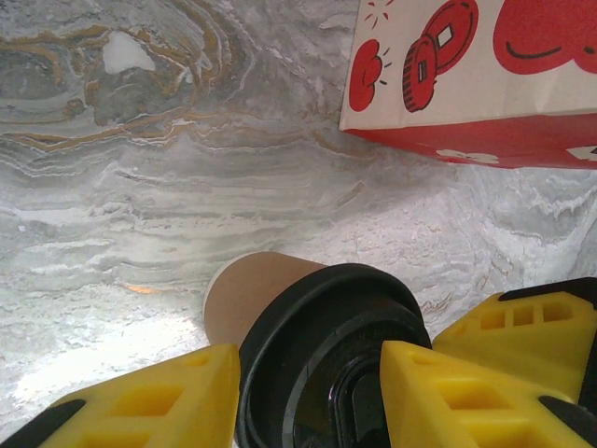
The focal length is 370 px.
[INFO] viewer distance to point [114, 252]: 17.7 cm.
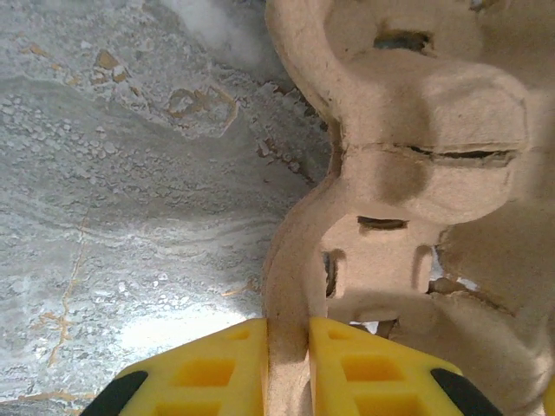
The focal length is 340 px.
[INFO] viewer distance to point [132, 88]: 10.1 cm.
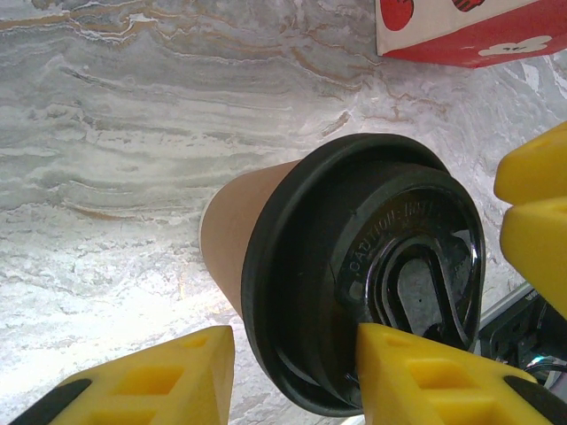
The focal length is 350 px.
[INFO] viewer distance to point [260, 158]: 18.7 cm.
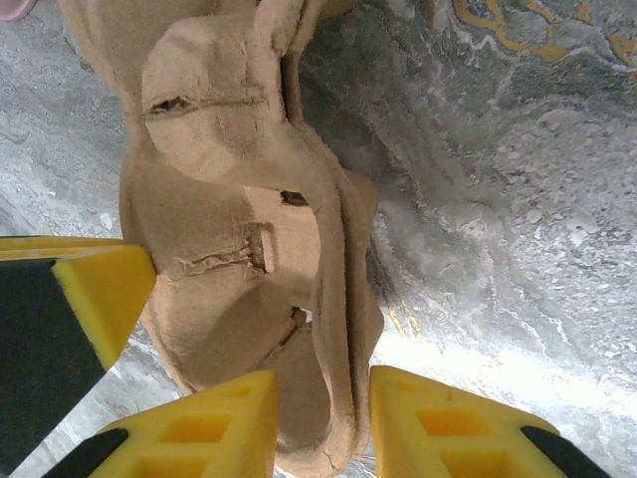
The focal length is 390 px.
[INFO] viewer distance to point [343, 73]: 13.1 cm.
